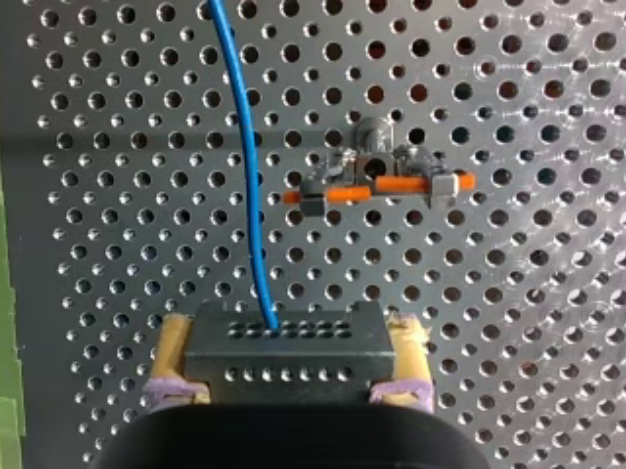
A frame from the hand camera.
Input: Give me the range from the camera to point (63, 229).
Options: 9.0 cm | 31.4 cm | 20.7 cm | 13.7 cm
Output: 31.4 cm
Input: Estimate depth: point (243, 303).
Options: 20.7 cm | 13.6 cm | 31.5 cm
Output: 31.5 cm
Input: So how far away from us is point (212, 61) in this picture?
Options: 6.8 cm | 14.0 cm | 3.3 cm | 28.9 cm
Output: 28.9 cm
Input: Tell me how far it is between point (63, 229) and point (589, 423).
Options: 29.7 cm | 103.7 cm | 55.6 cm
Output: 29.7 cm
